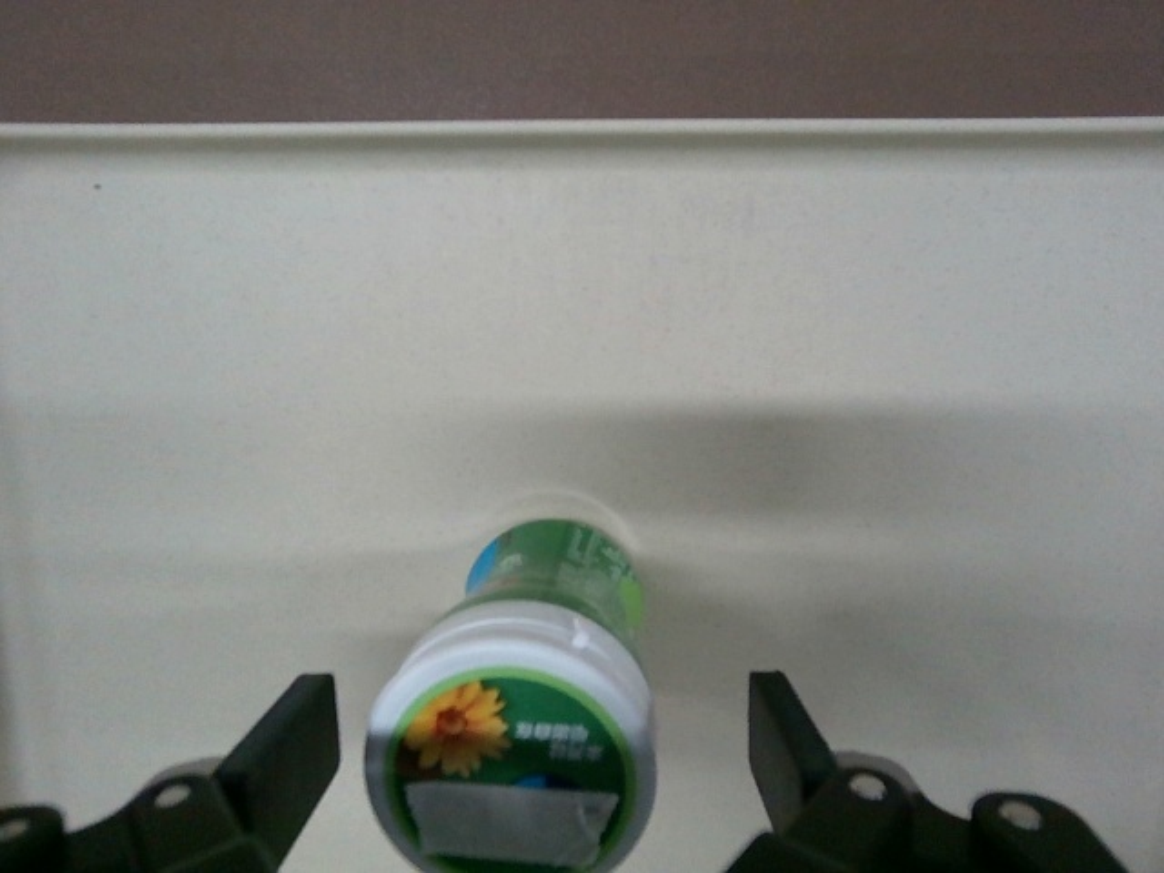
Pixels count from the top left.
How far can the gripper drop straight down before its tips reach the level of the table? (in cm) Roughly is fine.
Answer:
5 centimetres
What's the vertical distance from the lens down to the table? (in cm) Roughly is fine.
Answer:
20 centimetres
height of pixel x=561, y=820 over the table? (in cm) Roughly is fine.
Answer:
8 centimetres
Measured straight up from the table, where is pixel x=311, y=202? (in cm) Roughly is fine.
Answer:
0 centimetres
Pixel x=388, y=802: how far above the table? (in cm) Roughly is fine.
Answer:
8 centimetres
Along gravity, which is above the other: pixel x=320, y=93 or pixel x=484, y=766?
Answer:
Pixel x=484, y=766
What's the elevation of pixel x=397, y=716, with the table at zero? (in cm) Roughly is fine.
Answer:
8 centimetres
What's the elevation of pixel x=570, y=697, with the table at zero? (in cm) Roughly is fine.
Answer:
8 centimetres
